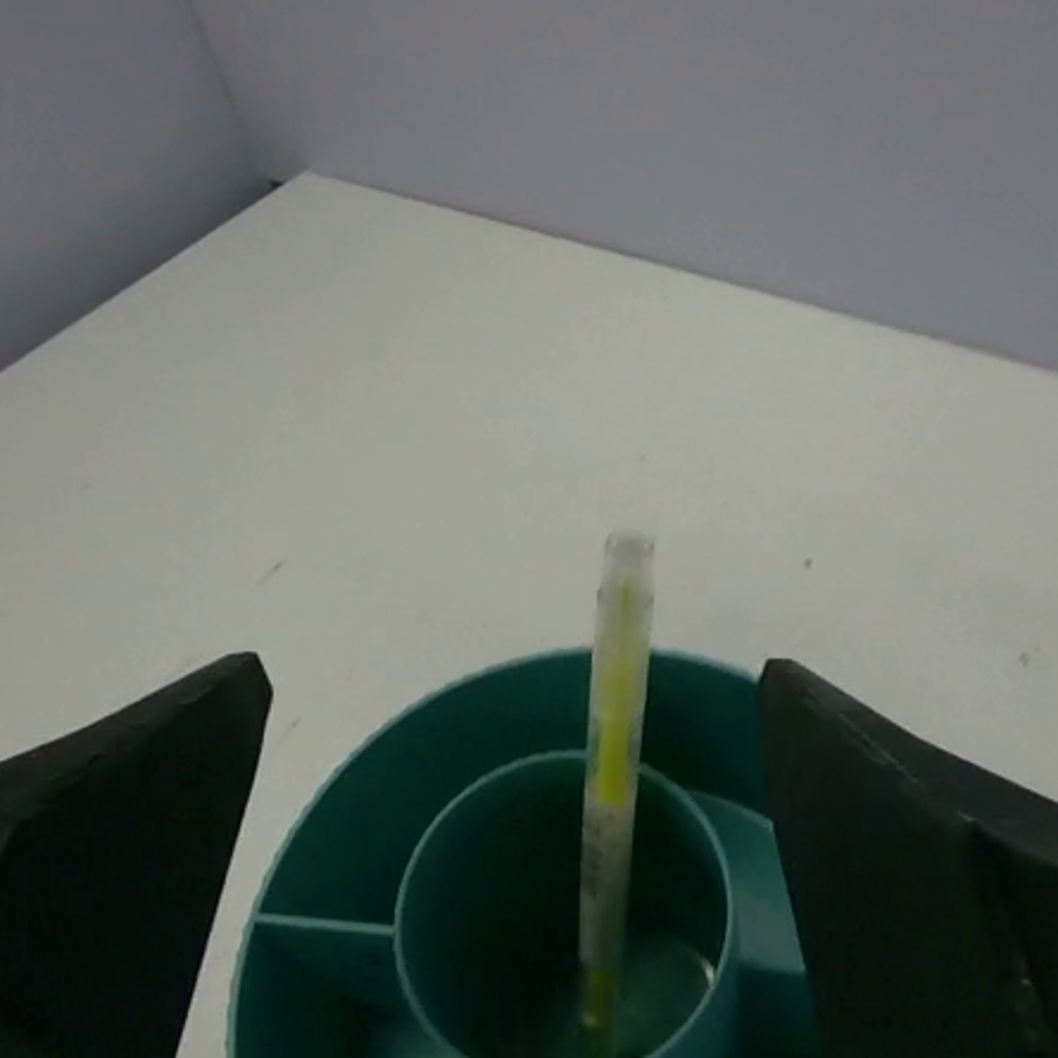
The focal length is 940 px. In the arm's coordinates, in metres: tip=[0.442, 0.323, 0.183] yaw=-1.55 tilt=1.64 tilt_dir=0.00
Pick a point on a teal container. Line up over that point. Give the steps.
Teal container: at (417, 857)
Where the gripper would land: (633, 1020)
Offset right in the image ≈ -0.026 m
Offset up in the image ≈ -0.007 m, ignoring height (the point only appears above the landing spot because of the viewpoint)
Image right, in the arm's axes = (cos(yaw), sin(yaw)) = (cos(-1.55), sin(-1.55)) = (0.021, -1.000)
Image up, in the arm's axes = (-sin(yaw), cos(yaw)) = (1.000, 0.021)
Move = offset right × image right + offset up × image up = -0.026 × (0.021, -1.000) + (-0.007) × (1.000, 0.021) = (-0.008, 0.026) m
Target = tip + move = (0.442, 0.323) + (-0.008, 0.026) = (0.434, 0.349) m
Length of the move = √((-0.008)² + 0.026²) = 0.027 m
Lined up before the move (within 0.02 m)? 0.027 ≥ 0.02, so no
